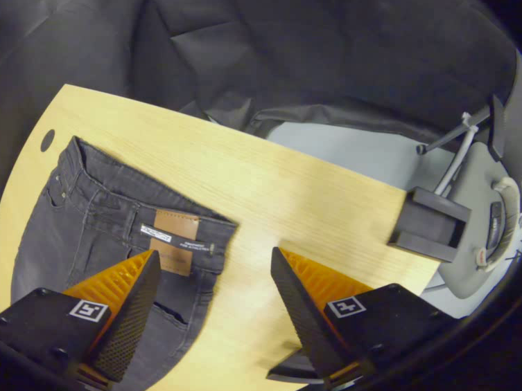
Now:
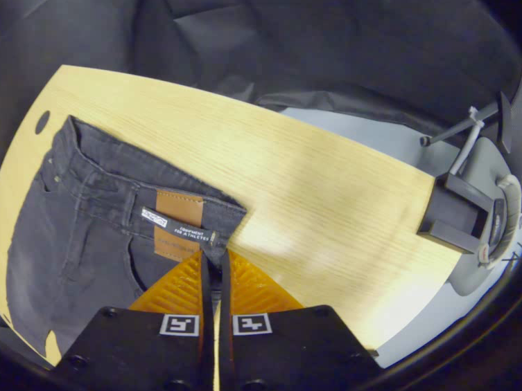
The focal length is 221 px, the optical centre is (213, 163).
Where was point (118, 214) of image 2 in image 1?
[119, 228]
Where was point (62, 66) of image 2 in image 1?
[65, 86]
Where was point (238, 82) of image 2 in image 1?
[235, 98]
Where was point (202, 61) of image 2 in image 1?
[200, 78]
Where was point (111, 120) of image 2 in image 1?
[113, 142]
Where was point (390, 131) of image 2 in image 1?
[385, 141]
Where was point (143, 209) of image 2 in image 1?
[142, 225]
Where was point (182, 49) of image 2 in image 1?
[180, 66]
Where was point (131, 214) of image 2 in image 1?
[131, 229]
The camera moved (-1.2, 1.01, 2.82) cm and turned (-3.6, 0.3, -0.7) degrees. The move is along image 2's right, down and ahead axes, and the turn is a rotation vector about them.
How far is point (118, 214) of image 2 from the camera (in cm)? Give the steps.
Match in image 1: (119, 228)
Lens distortion: too large to triangulate
Estimated depth ~ 19.0 cm
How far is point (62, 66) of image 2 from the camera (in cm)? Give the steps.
Match in image 1: (65, 86)
Lens distortion: too large to triangulate
Estimated depth ~ 43.0 cm
